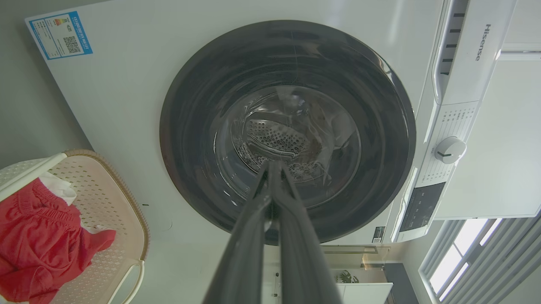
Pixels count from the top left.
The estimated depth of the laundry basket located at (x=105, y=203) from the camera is 16.7 inches.
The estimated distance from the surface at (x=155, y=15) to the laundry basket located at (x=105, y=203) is 14.8 inches.
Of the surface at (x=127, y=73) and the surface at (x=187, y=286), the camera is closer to the surface at (x=127, y=73).
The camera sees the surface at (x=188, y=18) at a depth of 13.5 inches.
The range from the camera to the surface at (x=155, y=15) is 13.6 inches.
